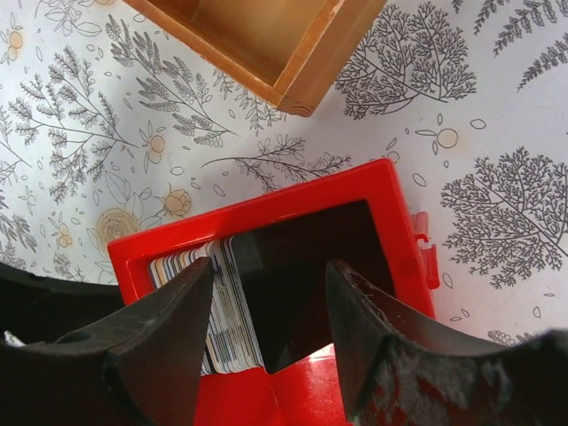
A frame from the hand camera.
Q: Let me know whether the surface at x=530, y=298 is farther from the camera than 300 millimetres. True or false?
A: False.
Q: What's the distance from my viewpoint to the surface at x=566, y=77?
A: About 16.2 centimetres.
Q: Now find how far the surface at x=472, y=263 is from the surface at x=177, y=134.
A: About 17.6 centimetres.
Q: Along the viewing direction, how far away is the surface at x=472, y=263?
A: About 18.5 centimetres.
